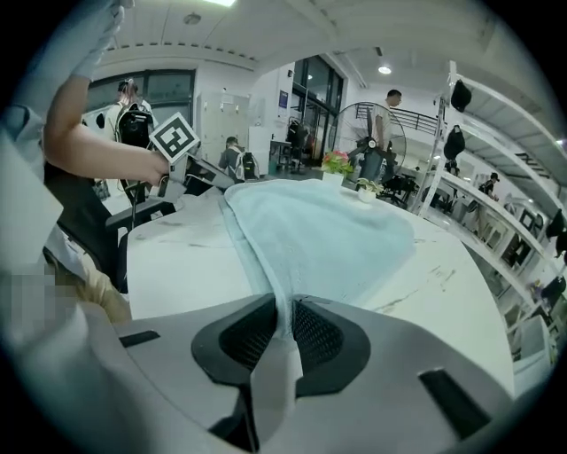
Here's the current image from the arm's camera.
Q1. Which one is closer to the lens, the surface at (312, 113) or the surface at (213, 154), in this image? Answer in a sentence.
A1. Pretty sure it's the surface at (213, 154).

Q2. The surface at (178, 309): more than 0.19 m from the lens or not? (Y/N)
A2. N

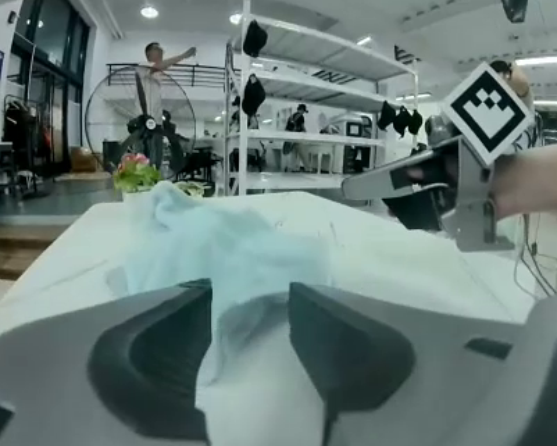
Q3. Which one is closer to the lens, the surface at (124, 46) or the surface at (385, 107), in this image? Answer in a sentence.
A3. Pretty sure it's the surface at (385, 107).

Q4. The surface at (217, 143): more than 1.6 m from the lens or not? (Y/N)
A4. Y

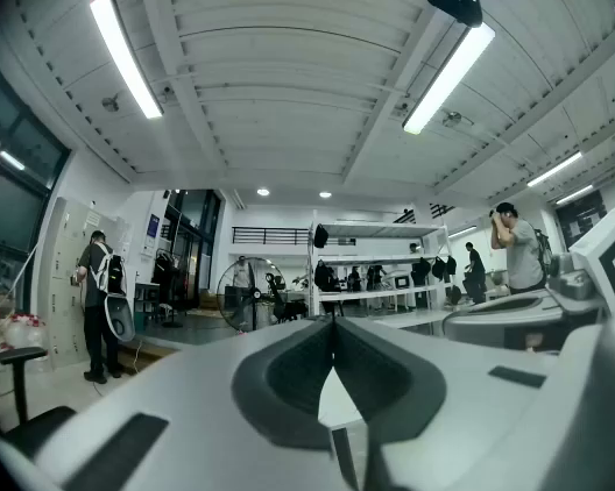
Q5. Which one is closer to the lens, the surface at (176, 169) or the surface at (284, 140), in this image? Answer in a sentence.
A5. Pretty sure it's the surface at (284, 140).

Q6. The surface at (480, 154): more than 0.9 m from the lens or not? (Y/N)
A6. Y

